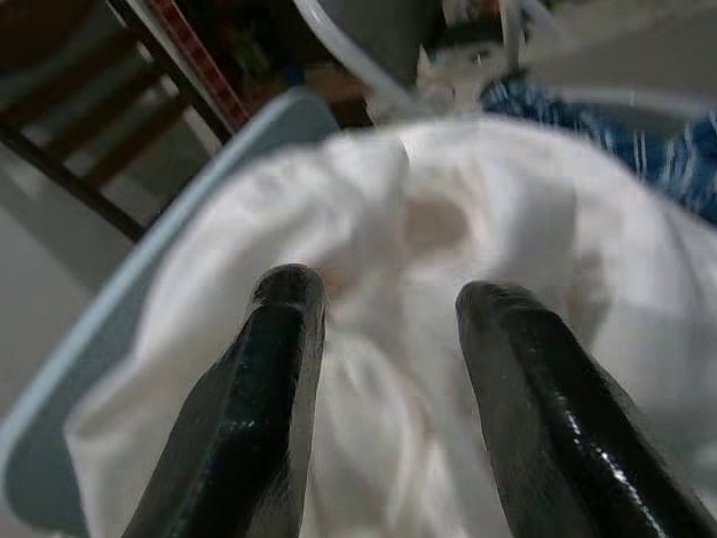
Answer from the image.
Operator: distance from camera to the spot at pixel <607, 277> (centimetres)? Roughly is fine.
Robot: 14 centimeters.
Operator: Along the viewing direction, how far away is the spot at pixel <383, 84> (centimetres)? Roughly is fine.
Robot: 47 centimeters.
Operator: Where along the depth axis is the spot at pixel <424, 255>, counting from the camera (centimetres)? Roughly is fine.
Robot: 15 centimeters.
